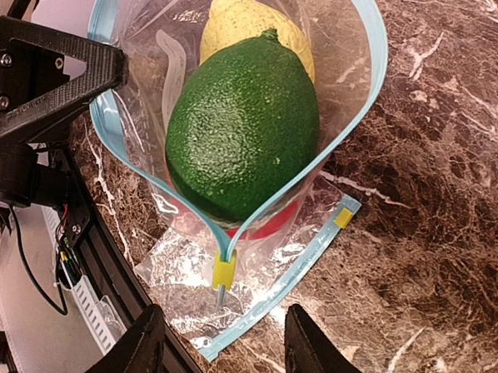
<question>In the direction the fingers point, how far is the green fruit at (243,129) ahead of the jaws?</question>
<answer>It's 4.3 centimeters.</answer>
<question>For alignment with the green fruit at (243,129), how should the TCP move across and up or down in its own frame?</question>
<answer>It's 0.7 centimeters right and 5.6 centimeters up.</answer>
